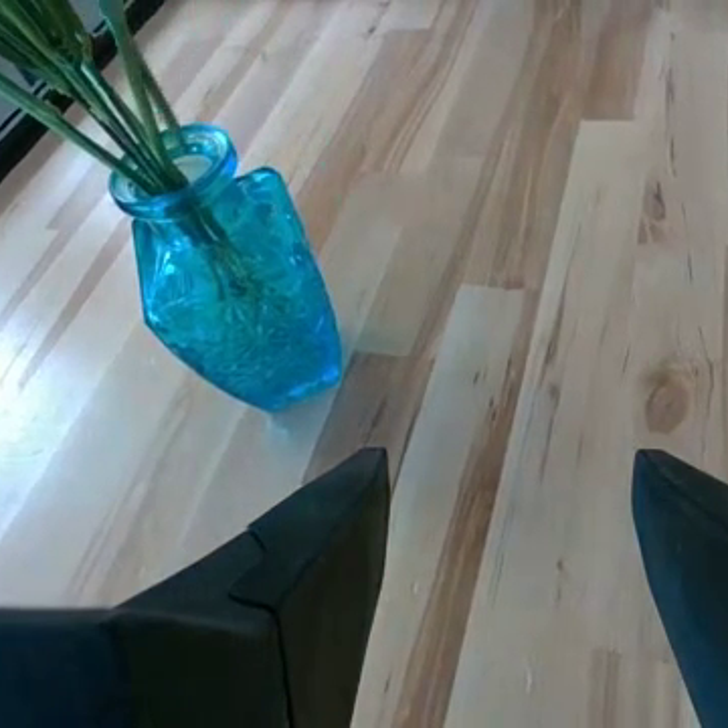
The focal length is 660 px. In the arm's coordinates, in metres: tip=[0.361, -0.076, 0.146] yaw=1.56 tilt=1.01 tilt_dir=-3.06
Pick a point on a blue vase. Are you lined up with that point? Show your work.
Blue vase: pixel (229, 278)
Going straight down, the gripper lands at: (557, 689)
Offset right in the picture ≈ -0.108 m
Offset up in the picture ≈ 0.128 m
Picture right, in the arm's axes = (cos(yaw), sin(yaw)) = (cos(1.56), sin(1.56)) = (0.011, 1.000)
Picture up, in the arm's axes = (-sin(yaw), cos(yaw)) = (-1.000, 0.011)
Move = offset right · picture right + offset up · picture up = -0.108 · (0.011, 1.000) + 0.128 · (-1.000, 0.011) = (-0.129, -0.107) m
Target = tip + move = (0.361, -0.076) + (-0.129, -0.107) = (0.232, -0.183) m
Distance to move = √((-0.129)² + (-0.107)²) = 0.168 m
Lined up (within 0.02 m)? 0.168 ≥ 0.02, so no
